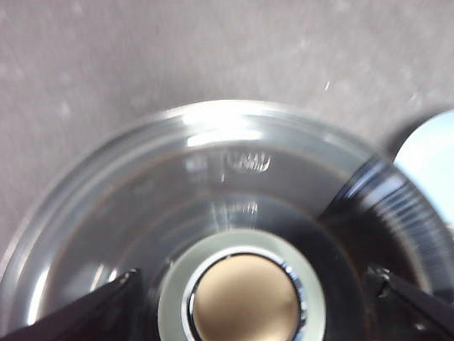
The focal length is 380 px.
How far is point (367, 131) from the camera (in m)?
0.386
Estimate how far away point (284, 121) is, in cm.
23.2
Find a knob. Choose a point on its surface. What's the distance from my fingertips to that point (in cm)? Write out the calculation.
Where the fingertips would meet: at (254, 278), depth ≈ 13.3 cm
Knob: at (245, 314), depth ≈ 14.0 cm
Forward = object depth - fingertip depth = 14.0 - 13.3 = 0.7 cm
Right of the fingertips ≈ -0.4 cm
Down from the fingertips ≈ 1.5 cm
Distance = sqrt(forward^2 + right^2 + down^2) = sqrt(0.7^2 + (-0.4)^2 + 1.5^2) = 1.7 cm
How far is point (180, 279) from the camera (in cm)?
16.0
